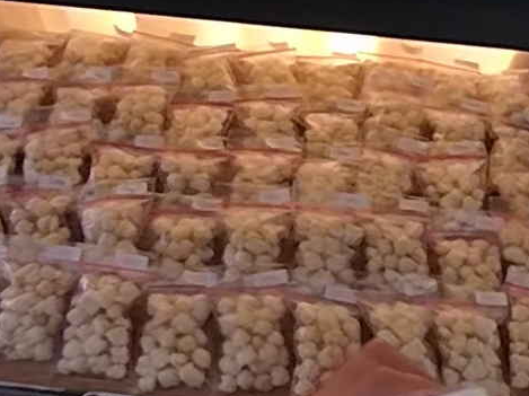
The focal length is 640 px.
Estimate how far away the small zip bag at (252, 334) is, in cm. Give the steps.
Edge pixels: (252, 289), (252, 391)
Actual span ≈ 5.7 cm
Apparent span = 391 - 289 = 102 px
Depth = focal length * actual span / apparent span = 640 * 5.7 / 102 = 35.8 cm
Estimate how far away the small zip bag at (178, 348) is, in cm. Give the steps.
Edge pixels: (173, 292), (173, 387)
Actual span ≈ 5.3 cm
Apparent span = 387 - 292 = 95 px
Depth = focal length * actual span / apparent span = 640 * 5.3 / 95 = 35.7 cm
